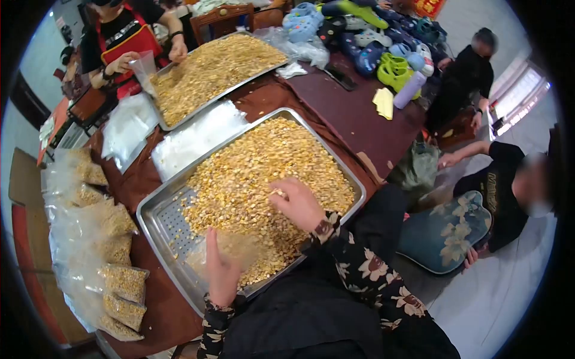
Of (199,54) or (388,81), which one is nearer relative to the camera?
(199,54)

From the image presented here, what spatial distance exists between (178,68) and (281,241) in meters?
0.822

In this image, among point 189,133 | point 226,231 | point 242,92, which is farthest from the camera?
point 242,92

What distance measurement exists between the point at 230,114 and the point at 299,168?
308mm

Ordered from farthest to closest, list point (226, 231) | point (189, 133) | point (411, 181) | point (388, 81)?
point (411, 181), point (388, 81), point (189, 133), point (226, 231)

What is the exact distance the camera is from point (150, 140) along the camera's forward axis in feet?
1.738

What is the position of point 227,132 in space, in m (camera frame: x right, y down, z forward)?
(-0.167, -0.123, 0.564)

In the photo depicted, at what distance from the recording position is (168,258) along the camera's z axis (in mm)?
403

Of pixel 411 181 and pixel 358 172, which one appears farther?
pixel 411 181

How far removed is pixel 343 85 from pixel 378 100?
0.576 ft

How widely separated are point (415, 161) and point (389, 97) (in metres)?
0.584

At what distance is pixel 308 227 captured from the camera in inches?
11.91

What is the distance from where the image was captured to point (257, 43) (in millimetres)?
639

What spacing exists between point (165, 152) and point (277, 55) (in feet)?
1.961

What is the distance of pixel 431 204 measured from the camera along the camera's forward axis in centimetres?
88.0

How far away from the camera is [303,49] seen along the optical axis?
0.720 meters

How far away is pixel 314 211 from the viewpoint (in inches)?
12.47

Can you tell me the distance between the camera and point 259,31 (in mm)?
730

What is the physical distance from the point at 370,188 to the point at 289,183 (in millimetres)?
341

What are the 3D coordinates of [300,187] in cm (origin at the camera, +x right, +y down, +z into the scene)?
(3.7, 3.0, 34.4)

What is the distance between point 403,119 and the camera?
753 mm

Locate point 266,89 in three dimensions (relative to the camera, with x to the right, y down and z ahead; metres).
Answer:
(-0.053, -0.319, 0.676)

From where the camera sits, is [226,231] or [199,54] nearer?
[226,231]
